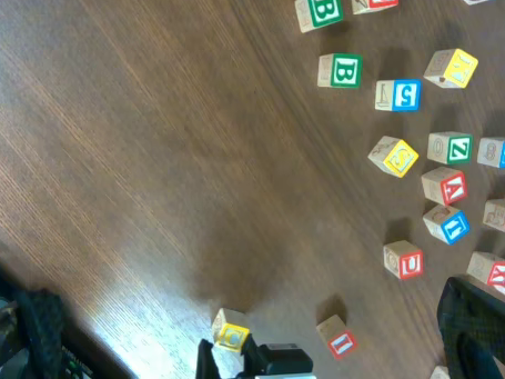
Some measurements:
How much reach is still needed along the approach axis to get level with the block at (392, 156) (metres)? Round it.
0.27 m
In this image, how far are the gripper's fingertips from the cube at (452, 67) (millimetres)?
371 mm
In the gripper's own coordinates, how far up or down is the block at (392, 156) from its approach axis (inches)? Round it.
down 3 in
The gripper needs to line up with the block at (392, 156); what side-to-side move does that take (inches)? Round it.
right 6 in
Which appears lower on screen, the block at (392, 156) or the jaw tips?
the jaw tips
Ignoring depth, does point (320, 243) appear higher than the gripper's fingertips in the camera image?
yes
